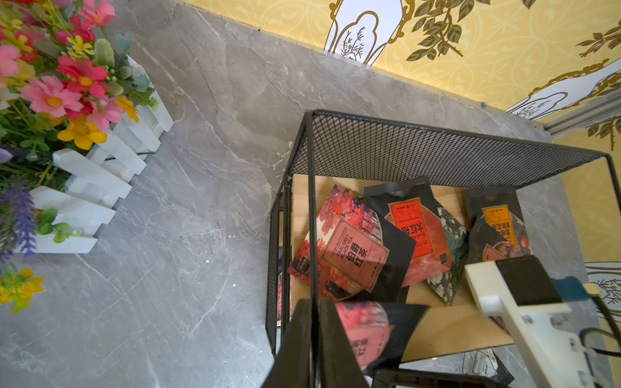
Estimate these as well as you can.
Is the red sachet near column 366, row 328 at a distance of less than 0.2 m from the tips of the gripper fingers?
yes
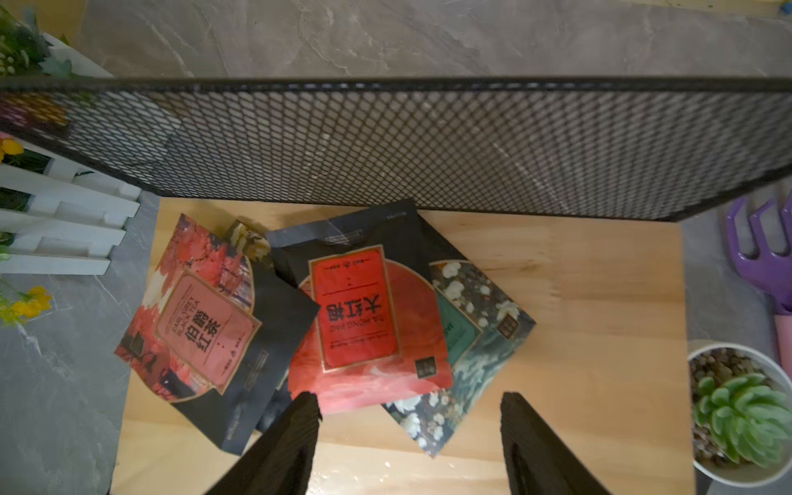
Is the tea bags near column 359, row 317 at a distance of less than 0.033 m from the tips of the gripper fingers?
no
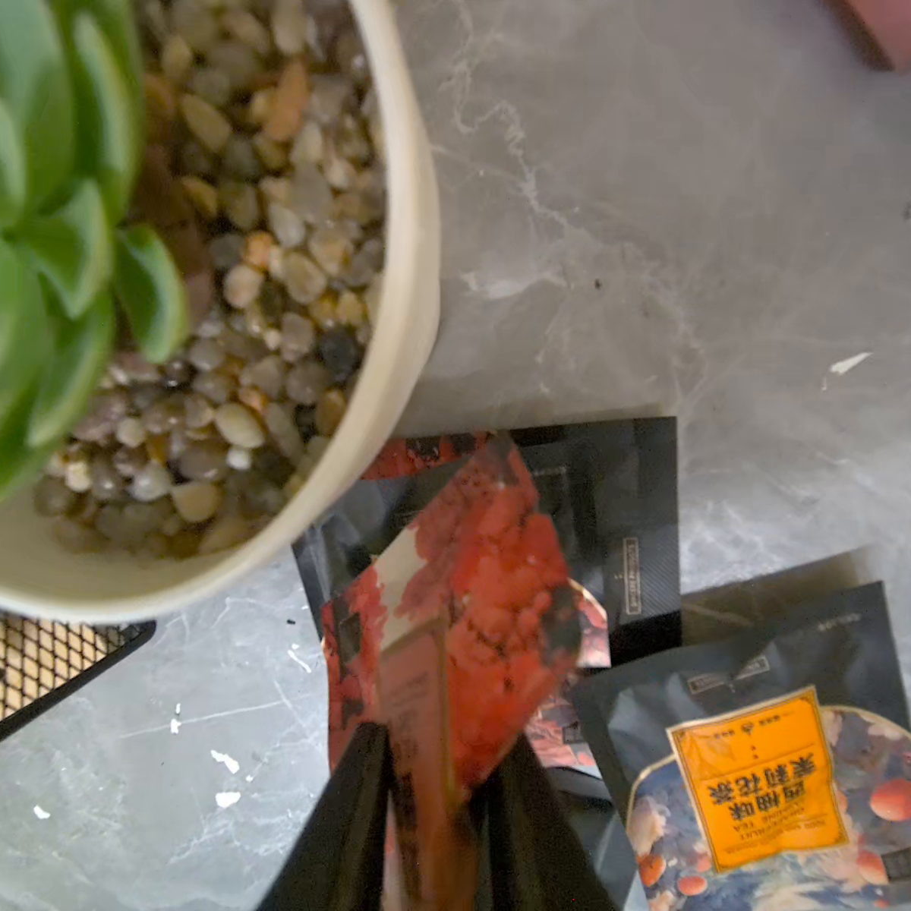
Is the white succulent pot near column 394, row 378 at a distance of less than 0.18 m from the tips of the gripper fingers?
yes
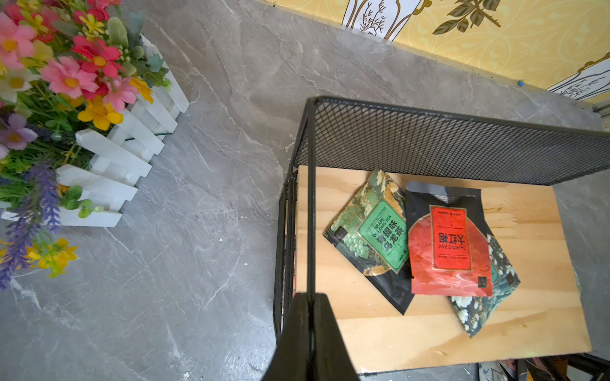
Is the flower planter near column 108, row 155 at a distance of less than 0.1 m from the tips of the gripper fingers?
no
